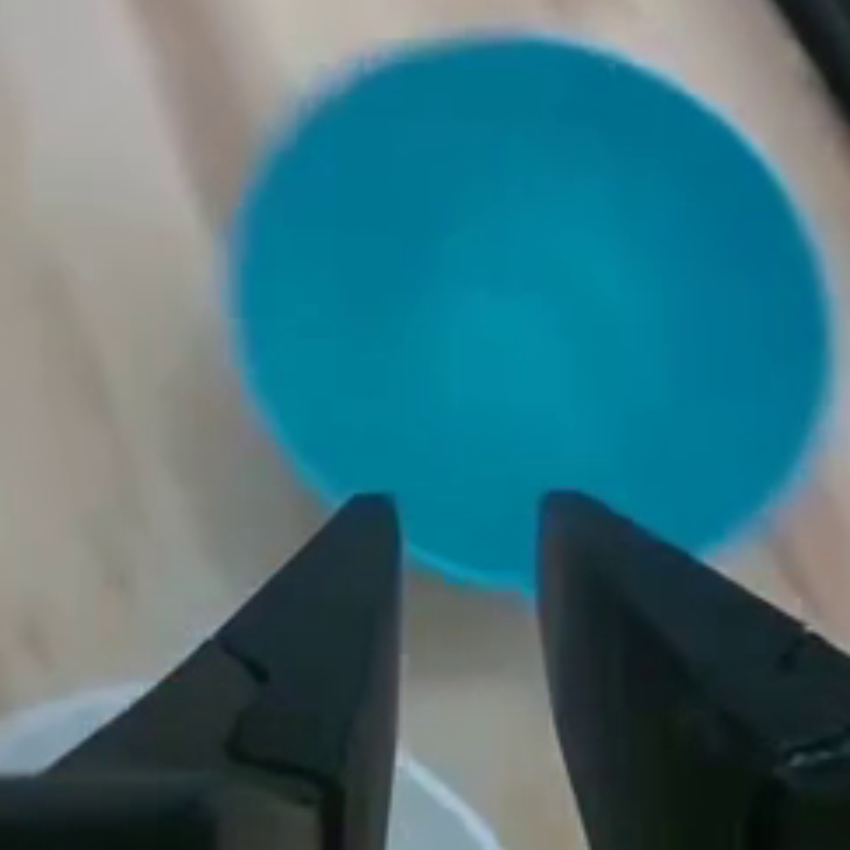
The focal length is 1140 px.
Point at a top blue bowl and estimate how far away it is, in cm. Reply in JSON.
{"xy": [536, 292], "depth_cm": 33.3}
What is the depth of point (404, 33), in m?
0.394
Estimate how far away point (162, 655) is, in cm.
30.2
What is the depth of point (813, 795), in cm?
5.9
